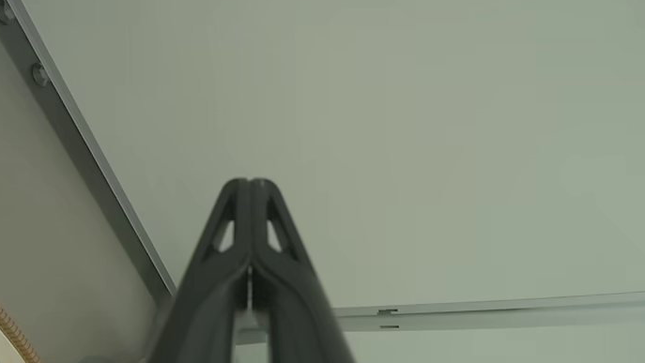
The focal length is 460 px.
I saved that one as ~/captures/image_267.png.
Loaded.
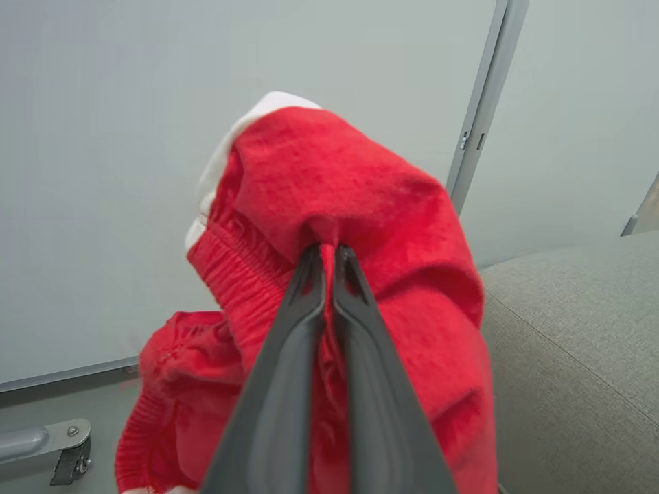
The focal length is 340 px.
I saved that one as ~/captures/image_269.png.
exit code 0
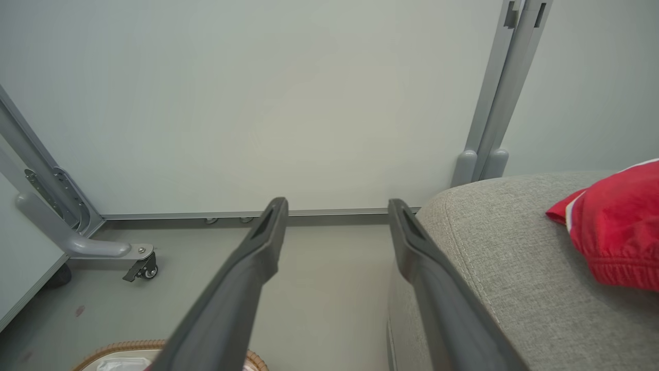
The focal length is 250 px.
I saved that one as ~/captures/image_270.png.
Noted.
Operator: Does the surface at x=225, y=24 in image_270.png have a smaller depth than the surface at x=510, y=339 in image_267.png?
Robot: yes
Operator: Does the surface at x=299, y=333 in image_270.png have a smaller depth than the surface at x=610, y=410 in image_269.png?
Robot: no
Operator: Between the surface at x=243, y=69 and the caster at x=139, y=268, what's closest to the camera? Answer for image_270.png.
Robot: surface at x=243, y=69
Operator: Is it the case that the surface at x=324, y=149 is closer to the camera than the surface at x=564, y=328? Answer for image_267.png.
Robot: yes
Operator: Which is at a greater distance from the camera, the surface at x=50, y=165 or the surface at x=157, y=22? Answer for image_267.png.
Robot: surface at x=50, y=165
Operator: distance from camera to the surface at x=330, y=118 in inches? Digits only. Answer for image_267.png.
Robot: 25.4
